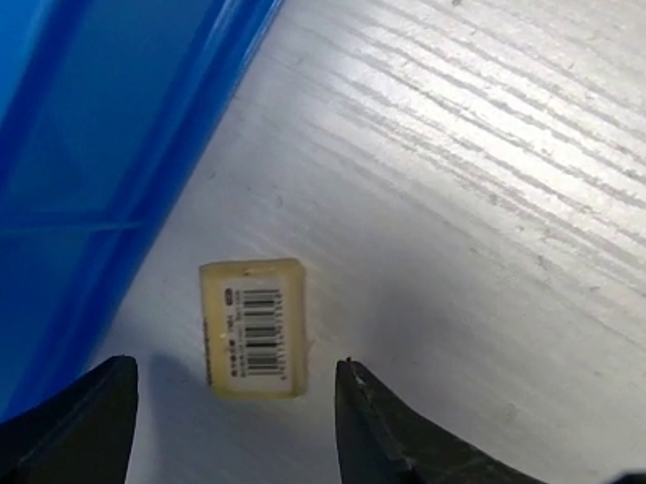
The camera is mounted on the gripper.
**Question:** Work out how far the eraser is from the camera's viewpoint.
**Answer:** approx. 14.5 cm

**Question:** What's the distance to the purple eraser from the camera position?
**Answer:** no purple eraser in view

